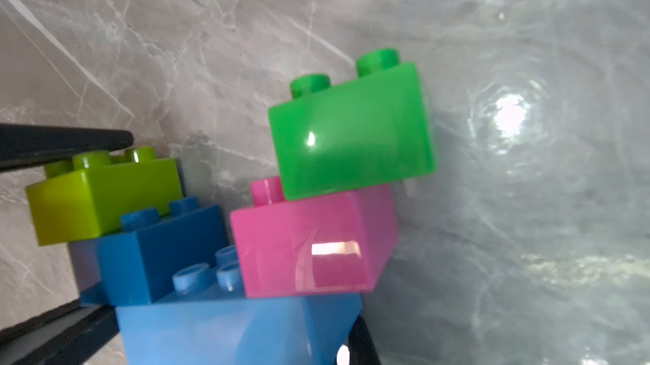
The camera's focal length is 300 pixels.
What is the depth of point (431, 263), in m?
0.090
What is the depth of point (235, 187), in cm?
11.1
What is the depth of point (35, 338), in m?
0.089
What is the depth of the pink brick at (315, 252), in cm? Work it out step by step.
Physical span ≈ 1.9 cm
Edges: (312, 197), (318, 293)
Span in the image = sqrt((318 - 312)^2 + (293 - 197)^2) = 96 px
Distance from the camera = focal length * physical span / span in the image = 300 * 1.9 / 96 = 5.9 cm
